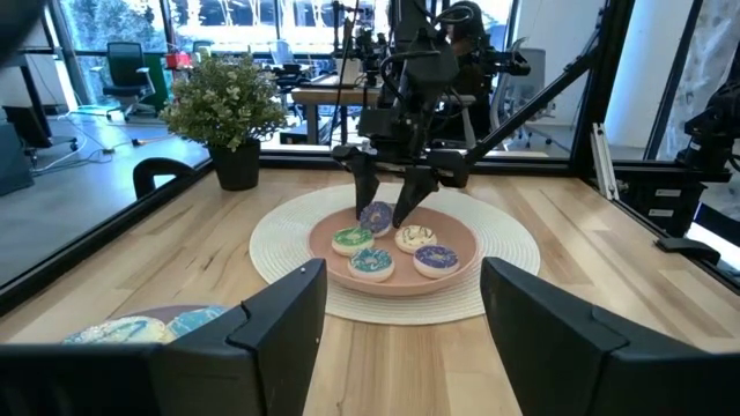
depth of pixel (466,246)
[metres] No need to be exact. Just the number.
0.4
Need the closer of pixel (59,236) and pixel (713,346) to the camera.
pixel (713,346)
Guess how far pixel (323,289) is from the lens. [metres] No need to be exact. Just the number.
0.1
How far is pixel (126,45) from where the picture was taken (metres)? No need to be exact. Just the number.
3.7
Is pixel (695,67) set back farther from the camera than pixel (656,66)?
no
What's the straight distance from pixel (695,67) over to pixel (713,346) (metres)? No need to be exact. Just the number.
3.0
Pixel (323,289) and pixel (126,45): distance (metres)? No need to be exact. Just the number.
4.6
